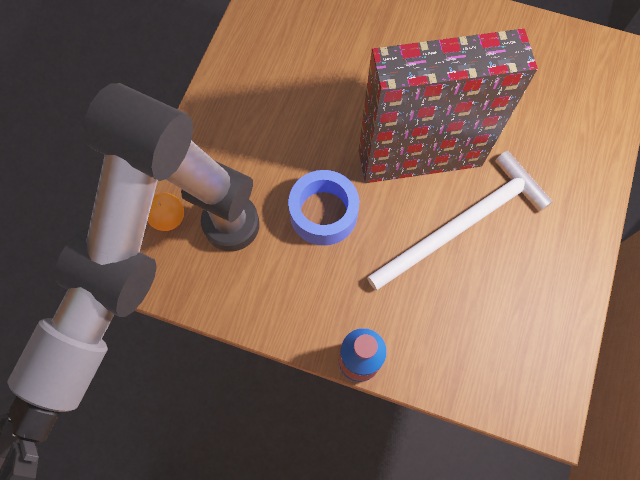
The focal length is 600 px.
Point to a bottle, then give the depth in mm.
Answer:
(362, 354), 768 mm

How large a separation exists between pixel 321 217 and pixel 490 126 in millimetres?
294

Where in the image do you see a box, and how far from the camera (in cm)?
(441, 102), 78.6 cm

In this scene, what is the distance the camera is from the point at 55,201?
194.2 cm

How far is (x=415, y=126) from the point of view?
836 millimetres

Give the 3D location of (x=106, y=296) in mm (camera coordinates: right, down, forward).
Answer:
(-210, 56, 592)

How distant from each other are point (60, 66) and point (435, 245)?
5.644 ft

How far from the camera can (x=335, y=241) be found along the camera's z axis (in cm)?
94.8

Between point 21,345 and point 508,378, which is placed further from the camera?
point 21,345

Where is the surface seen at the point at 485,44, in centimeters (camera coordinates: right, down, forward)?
(20.8, -24.6, 75.7)

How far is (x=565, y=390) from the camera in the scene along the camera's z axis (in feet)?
2.897

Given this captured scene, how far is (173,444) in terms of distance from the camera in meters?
1.696

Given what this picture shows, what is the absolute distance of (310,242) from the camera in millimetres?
956

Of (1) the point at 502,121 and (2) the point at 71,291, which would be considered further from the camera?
(1) the point at 502,121

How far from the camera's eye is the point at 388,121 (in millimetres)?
811

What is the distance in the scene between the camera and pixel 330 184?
956mm

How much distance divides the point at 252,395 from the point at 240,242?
93.3 centimetres

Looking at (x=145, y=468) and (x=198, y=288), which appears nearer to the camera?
(x=198, y=288)

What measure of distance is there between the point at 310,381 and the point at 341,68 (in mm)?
995
